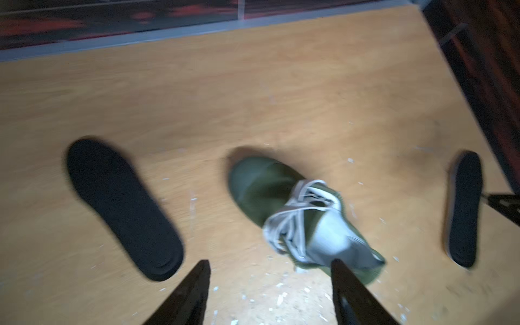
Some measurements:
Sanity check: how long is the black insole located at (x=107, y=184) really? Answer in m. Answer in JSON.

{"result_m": 0.24}

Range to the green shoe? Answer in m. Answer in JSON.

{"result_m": 0.22}

